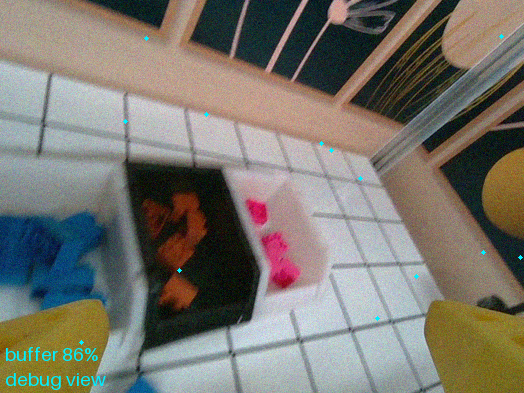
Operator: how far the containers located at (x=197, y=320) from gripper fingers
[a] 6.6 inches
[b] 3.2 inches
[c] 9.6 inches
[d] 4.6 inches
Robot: [c] 9.6 inches
